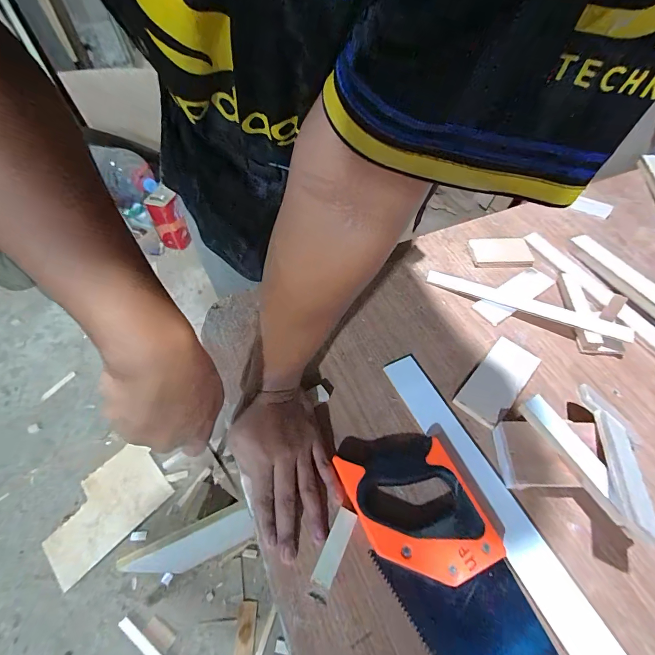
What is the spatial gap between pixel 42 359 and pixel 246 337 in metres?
1.21

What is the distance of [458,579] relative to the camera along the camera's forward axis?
1.029ft

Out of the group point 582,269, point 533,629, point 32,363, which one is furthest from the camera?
point 32,363

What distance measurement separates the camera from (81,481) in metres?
1.06

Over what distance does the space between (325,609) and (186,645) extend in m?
0.81

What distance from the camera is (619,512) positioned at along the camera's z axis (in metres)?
0.31

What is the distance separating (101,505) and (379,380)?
1.00m

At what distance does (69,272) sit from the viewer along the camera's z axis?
0.21m

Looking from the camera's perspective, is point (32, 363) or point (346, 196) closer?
point (346, 196)

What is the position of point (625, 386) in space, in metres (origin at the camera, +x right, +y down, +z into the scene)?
(0.371, 0.073, 0.441)

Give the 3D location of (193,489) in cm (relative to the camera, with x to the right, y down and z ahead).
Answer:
(-39.2, 47.3, 103.6)

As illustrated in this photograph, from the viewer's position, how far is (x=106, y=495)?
3.362 ft

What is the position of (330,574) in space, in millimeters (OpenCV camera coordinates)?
(3, 227, 326)

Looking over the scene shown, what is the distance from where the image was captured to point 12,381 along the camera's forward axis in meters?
1.24

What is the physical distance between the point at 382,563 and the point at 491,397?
0.721ft

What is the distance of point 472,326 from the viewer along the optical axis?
19.61 inches

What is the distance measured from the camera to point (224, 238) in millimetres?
475

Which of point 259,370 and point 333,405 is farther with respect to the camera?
point 333,405

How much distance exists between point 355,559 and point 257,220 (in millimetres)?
372

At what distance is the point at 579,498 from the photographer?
372 mm

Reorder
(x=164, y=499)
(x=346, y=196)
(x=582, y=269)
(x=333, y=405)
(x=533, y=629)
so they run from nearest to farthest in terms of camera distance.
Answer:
(x=346, y=196) < (x=533, y=629) < (x=333, y=405) < (x=582, y=269) < (x=164, y=499)

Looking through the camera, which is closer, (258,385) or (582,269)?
(258,385)

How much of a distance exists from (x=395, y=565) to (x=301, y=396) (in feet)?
0.60
